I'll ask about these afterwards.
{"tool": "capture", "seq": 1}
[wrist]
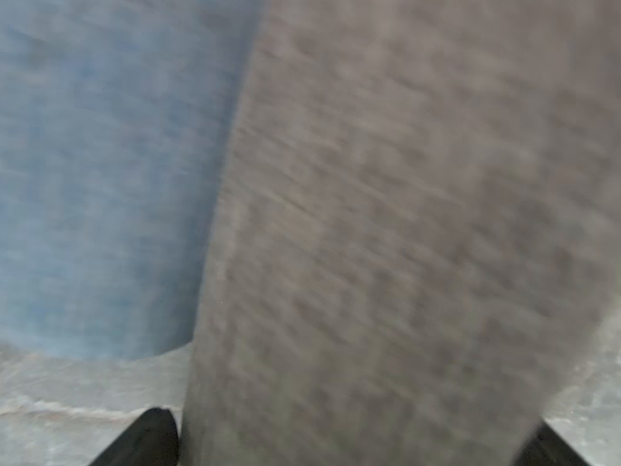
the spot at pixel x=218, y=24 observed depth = 6.4 centimetres
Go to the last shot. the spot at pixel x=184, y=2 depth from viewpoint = 6.2 centimetres
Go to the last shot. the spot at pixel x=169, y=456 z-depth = 9.6 centimetres
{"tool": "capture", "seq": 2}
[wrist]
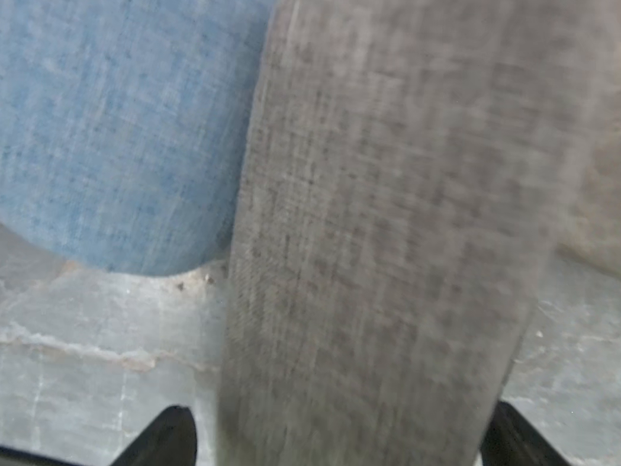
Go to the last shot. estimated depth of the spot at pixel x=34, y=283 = 12.6 centimetres
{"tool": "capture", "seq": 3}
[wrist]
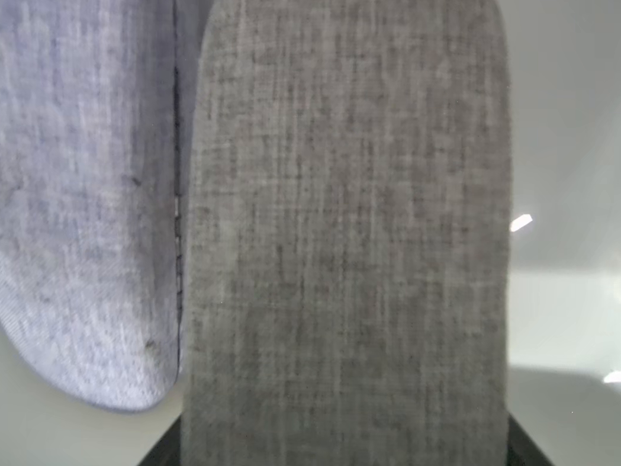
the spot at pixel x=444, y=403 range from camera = 6.3 centimetres
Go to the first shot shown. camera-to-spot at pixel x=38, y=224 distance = 7.5 centimetres
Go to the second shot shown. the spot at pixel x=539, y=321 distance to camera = 12.8 centimetres
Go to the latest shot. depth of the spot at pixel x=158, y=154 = 9.3 centimetres
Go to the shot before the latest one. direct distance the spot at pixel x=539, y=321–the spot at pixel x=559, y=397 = 2.7 centimetres
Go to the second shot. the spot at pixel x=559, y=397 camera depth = 13.4 centimetres
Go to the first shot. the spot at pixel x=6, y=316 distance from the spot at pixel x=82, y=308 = 1.6 centimetres
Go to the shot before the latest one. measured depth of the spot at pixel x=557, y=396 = 13.4 centimetres
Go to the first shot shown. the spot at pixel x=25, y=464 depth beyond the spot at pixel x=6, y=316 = 4.8 centimetres
